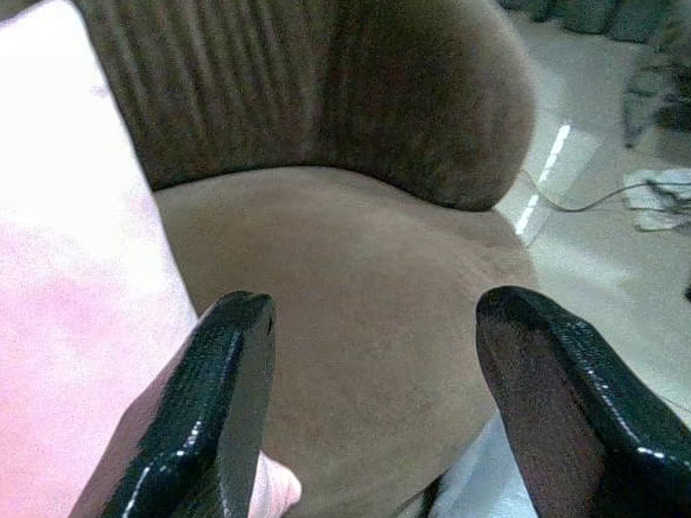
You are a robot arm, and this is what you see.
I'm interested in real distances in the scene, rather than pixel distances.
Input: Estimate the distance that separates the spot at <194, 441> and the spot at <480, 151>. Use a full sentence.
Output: The actual distance between the spot at <194, 441> and the spot at <480, 151> is close to 67.3 cm.
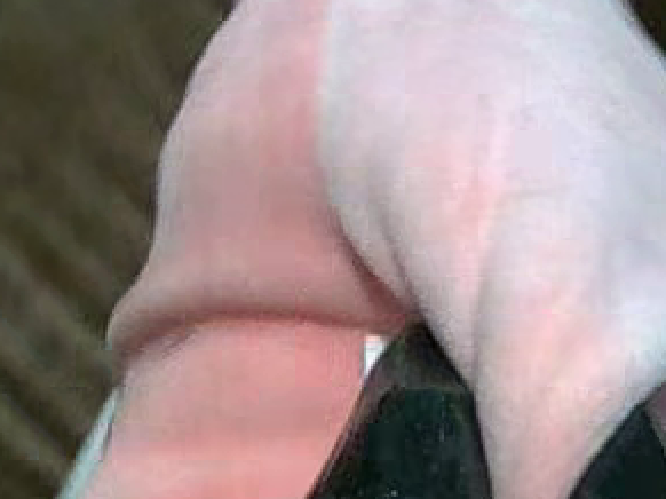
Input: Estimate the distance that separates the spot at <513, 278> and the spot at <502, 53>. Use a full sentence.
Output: The actual distance between the spot at <513, 278> and the spot at <502, 53> is close to 5.0 cm.
